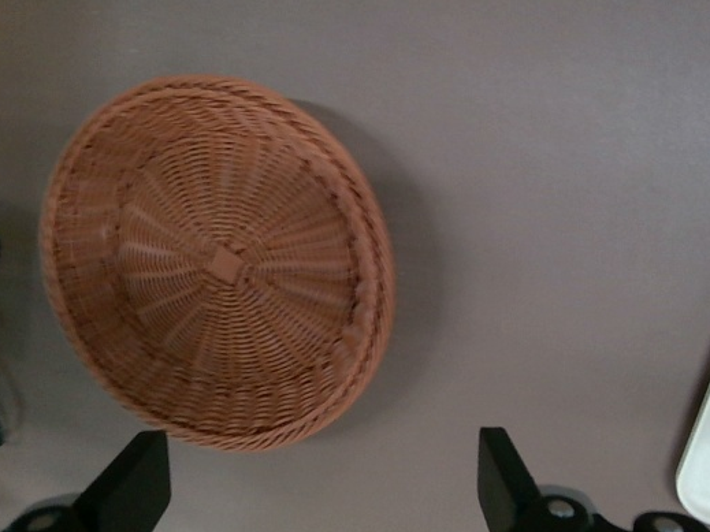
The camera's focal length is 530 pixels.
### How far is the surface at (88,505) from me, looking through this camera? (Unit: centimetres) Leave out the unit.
11.5

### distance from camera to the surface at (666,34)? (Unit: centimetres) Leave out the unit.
34.1

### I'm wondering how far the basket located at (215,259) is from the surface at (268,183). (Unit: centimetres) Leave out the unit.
8.1

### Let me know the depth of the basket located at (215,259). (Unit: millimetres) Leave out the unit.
447

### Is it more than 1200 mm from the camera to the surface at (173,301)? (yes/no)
no

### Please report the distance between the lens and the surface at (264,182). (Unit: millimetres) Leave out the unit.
420

